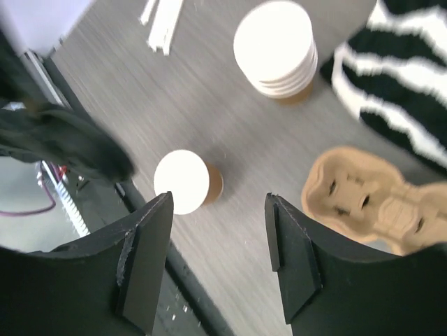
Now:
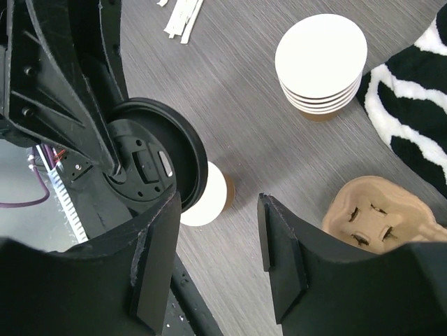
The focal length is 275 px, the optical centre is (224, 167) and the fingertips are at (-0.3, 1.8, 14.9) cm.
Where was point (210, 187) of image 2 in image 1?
[194, 177]
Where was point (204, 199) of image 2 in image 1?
[189, 187]
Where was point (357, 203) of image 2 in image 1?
[334, 176]
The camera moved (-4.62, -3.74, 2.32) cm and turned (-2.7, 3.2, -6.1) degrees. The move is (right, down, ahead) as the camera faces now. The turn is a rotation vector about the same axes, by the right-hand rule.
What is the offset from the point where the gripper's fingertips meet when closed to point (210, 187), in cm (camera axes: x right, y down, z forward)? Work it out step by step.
Match in image 1: (194, 177)
Lens distortion: small
Without the rotation = (194, 177) rotated by (2.7, -3.2, 6.1) degrees = (178, 160)
Shift in x = 178 - 210 = -32 px
Pixels from centre = 178 - 224 = -46 px
Depth = (focal length · move right - pixels from centre · move ahead) / shift = (275 · (-4.62) - (-46) · 2.32) / (-32) = (-1270.5 - (-106.72)) / (-32) = -1163.78 / (-32) = 36.4 cm
Right of the camera = (x - centre x) · depth / focal length = (210 - 224) · 36.4 / 275 = -1.9 cm
Down from the camera = (y - centre y) · depth / focal length = (187 - 167) · 36.4 / 275 = 2.6 cm
From the fingertips = (right, down, depth) - fingertips = (-1.9, 2.6, 36.4) - (-0.3, 1.8, 14.9) = (-1.6, 0.8, 21.5) cm
Between the fingers? no
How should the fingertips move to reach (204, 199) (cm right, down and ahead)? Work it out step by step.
Match in image 1: (189, 187)
Lens distortion: small
Without the rotation = (189, 187) rotated by (2.7, -3.2, 6.1) degrees = (172, 169)
Shift in x = 172 - 204 = -32 px
Pixels from centre = 172 - 224 = -52 px
Depth = (focal length · move right - pixels from centre · move ahead) / shift = (275 · (-4.62) - (-52) · 2.32) / (-32) = (-1270.5 - (-120.64)) / (-32) = -1149.86 / (-32) = 35.9 cm
Right of the camera = (x - centre x) · depth / focal length = (204 - 224) · 35.9 / 275 = -2.6 cm
Down from the camera = (y - centre y) · depth / focal length = (199 - 167) · 35.9 / 275 = 4.2 cm
From the fingertips = (right, down, depth) - fingertips = (-2.6, 4.2, 35.9) - (-0.3, 1.8, 14.9) = (-2.3, 2.4, 21.0) cm
Between the fingers? no
